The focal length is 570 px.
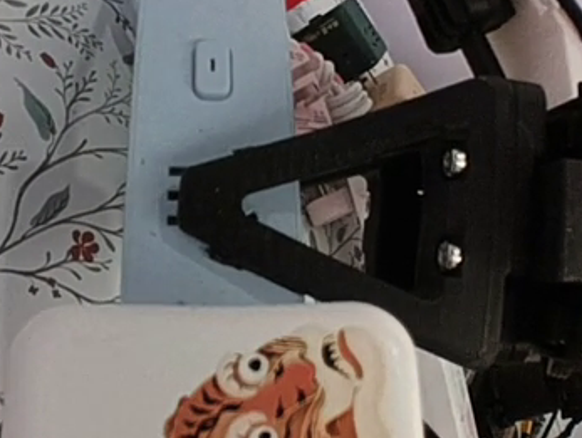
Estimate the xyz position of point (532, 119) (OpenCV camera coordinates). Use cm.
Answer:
(5.8, -2.2, 12.7)

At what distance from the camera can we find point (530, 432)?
511 millimetres

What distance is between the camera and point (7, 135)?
220mm

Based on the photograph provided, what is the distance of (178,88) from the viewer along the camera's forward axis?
14.1 cm

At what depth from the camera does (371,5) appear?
2.382 ft

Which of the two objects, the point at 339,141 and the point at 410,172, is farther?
the point at 410,172

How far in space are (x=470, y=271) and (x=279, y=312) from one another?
0.064m

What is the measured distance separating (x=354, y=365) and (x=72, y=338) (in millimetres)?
36

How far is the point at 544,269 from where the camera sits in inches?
4.65

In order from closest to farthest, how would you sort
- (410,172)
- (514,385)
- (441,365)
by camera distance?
1. (410,172)
2. (441,365)
3. (514,385)

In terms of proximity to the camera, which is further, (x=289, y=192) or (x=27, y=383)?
(x=289, y=192)

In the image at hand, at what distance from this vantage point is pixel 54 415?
2.55 inches

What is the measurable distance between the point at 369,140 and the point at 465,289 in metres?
0.040

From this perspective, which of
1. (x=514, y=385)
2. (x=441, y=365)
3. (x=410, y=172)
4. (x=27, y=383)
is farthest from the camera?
(x=514, y=385)

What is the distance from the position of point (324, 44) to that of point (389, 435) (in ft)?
1.354

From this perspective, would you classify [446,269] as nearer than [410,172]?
Yes

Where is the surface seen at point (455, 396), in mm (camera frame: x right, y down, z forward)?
(109, 118, 358)

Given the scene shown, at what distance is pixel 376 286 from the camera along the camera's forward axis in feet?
0.417

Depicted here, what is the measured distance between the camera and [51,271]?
0.219 metres

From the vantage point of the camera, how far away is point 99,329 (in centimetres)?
7.0

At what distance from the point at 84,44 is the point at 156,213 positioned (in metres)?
0.179

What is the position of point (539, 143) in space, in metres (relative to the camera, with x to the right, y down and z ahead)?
(0.060, -0.016, 0.128)
